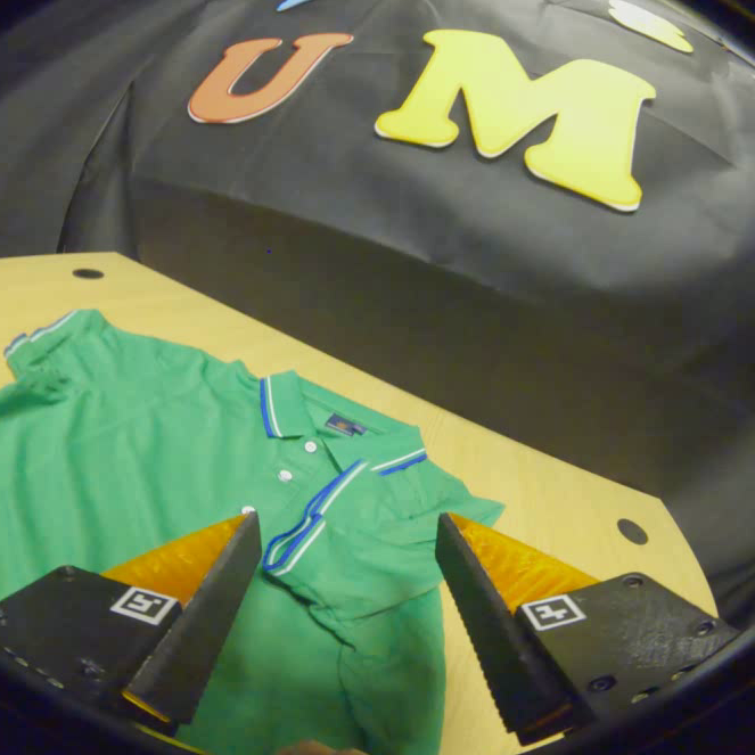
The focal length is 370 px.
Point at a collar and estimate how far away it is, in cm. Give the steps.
Pixel: (386, 446)
Edges: (258, 393), (414, 464)
Size in the image = √((414 - 258)² + (464 - 393)²) = 171 px
Physical size ≈ 15.5 cm
Depth = focal length · physical size / size in the image = 370 · 15.5 / 171 = 33.5 cm
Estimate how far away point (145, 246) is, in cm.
57.3
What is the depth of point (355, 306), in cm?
46.4
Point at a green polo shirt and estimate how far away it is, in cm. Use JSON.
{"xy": [133, 441], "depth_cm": 21.3}
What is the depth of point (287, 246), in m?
0.465
